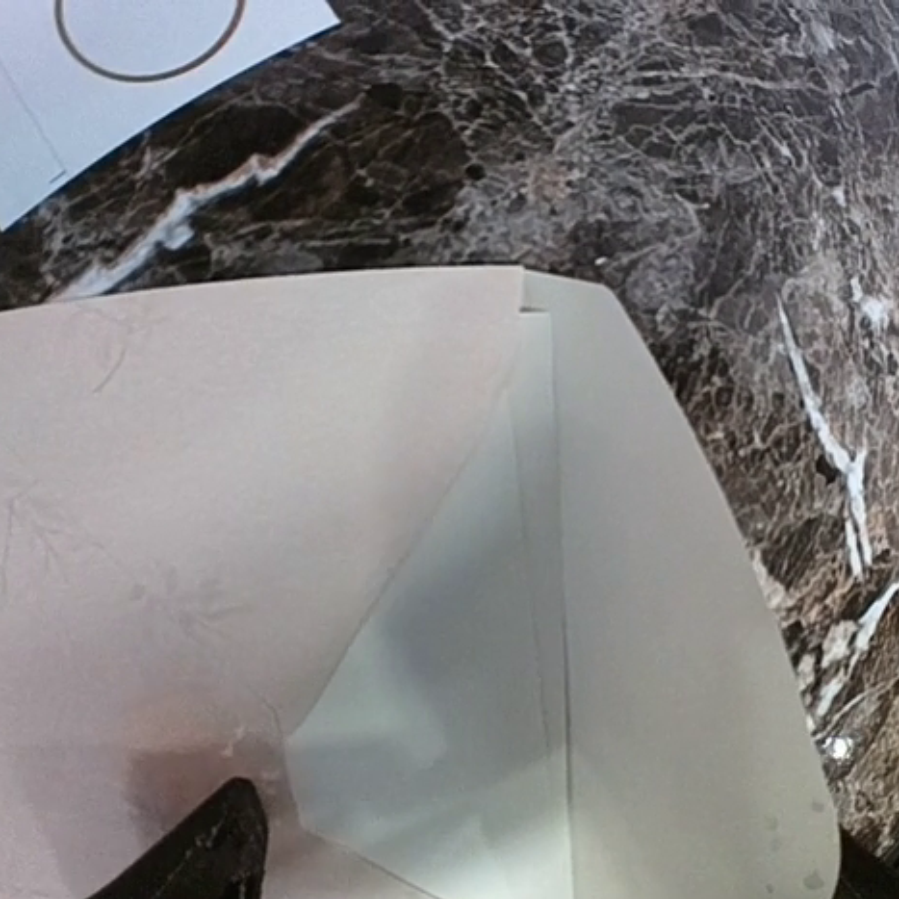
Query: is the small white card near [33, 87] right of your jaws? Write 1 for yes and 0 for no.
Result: 0
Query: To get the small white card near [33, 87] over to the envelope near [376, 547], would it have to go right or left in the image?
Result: right
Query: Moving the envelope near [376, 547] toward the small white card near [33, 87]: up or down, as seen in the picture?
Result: up
